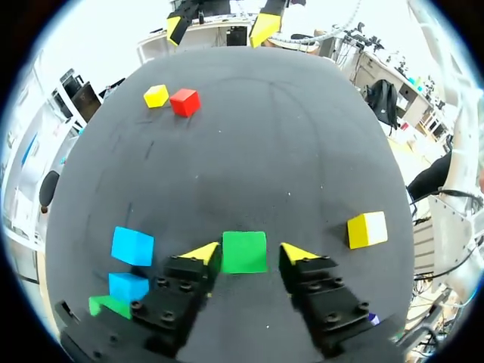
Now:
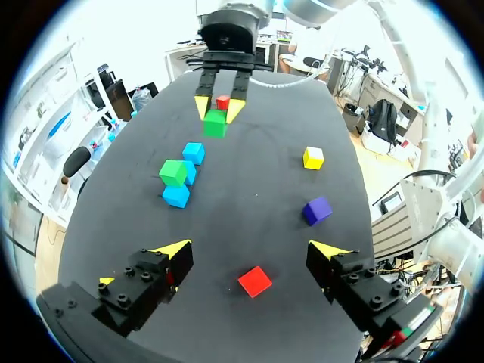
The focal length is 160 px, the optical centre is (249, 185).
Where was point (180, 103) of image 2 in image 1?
[125, 112]
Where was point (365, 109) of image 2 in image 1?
[363, 89]
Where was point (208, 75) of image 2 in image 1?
moved
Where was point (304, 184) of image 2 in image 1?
[348, 283]
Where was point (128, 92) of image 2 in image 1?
[98, 94]
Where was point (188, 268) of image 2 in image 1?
on the gripper
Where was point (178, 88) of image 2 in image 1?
[130, 87]
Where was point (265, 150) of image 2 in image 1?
[275, 222]
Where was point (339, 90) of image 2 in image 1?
hidden
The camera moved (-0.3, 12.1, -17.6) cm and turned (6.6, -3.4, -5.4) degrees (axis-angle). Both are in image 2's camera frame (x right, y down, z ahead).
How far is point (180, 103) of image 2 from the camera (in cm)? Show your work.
Match in image 1: (125, 112)
Lens distortion: too large to triangulate
Estimated depth ≈ 43.2 cm
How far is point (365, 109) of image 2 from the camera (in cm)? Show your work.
Match in image 1: (363, 89)
Lens distortion: too large to triangulate
Estimated depth ≈ 137.4 cm
